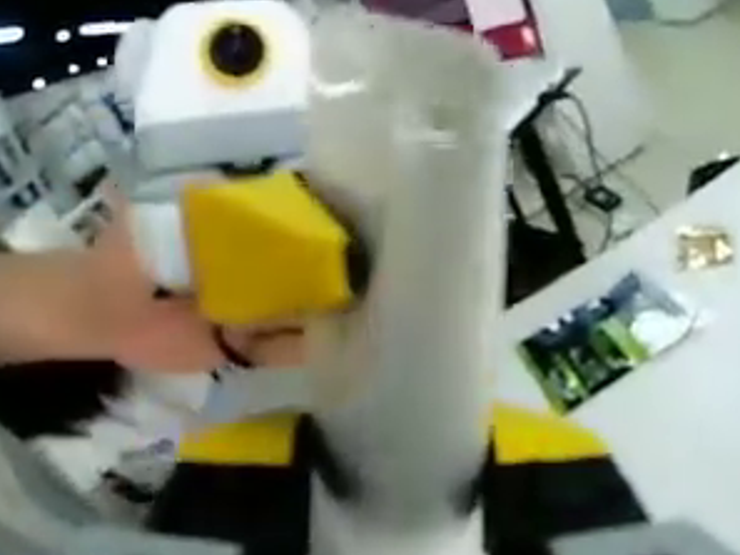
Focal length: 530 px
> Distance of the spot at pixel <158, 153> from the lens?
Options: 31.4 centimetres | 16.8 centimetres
16.8 centimetres
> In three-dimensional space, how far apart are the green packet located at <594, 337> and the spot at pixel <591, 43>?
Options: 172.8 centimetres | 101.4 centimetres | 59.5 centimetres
172.8 centimetres
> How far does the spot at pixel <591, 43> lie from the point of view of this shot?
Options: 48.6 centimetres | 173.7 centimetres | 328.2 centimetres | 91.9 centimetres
173.7 centimetres
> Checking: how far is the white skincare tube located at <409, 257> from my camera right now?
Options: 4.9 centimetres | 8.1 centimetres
8.1 centimetres
